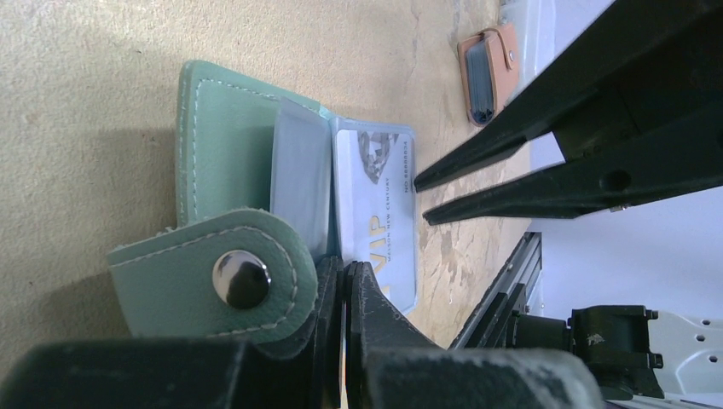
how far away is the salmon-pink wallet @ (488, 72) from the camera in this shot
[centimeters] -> 31.3cm
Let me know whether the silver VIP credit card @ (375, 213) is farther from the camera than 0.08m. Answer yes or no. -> yes
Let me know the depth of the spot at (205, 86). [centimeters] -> 8.5cm
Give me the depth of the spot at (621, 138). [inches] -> 5.3in
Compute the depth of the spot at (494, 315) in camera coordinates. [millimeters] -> 413mm
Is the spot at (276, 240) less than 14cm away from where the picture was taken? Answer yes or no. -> yes
